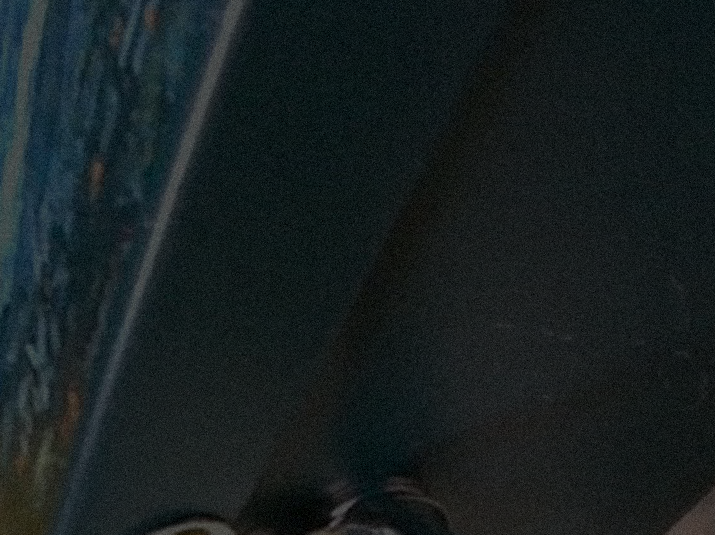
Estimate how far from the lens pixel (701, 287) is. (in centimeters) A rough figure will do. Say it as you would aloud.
eight centimetres

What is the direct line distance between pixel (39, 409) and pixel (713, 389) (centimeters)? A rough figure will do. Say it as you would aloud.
six centimetres

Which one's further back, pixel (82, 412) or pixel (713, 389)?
pixel (713, 389)

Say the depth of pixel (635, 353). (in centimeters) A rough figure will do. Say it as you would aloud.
eight centimetres

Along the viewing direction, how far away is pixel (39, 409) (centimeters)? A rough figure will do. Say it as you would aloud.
nine centimetres

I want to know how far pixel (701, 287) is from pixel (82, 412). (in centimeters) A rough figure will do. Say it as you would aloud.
five centimetres

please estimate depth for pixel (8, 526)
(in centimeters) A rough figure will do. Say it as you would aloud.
ten centimetres

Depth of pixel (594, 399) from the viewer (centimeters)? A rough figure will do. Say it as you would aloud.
nine centimetres

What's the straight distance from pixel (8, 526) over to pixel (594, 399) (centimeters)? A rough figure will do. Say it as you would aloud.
six centimetres

